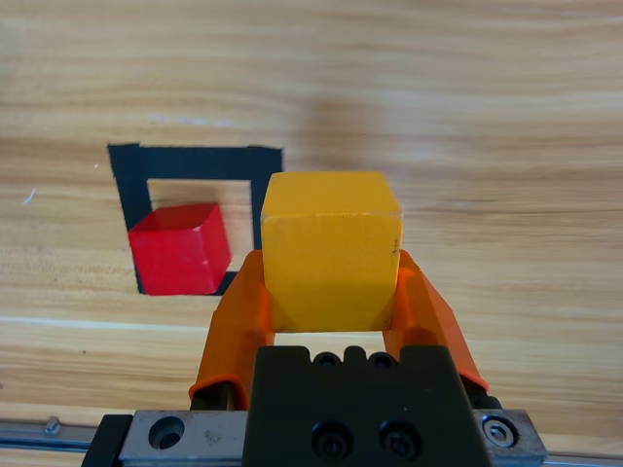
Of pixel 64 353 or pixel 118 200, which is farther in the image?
pixel 64 353

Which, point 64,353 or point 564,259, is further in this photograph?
point 64,353

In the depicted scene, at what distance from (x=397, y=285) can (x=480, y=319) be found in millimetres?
169

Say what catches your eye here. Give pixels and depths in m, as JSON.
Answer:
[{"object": "red cube", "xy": [180, 249], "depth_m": 0.200}, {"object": "yellow cube", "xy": [331, 250], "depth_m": 0.110}]

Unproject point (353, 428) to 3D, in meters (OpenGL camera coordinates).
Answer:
(0.007, -0.031, -0.063)

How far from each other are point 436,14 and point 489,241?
0.428 feet

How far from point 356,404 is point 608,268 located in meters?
0.25

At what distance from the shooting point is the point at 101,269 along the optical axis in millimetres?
258

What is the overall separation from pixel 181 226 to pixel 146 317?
0.357 feet

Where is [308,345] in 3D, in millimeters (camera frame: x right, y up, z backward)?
(-2, -76, -278)

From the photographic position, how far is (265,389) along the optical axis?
70 millimetres

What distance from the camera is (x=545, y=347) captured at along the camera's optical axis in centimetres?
26.6

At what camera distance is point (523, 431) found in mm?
74

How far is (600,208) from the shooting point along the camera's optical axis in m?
0.22

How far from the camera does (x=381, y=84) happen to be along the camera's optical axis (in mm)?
197

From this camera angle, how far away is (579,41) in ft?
0.60

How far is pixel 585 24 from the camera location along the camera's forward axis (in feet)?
0.59

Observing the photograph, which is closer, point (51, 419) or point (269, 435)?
point (269, 435)
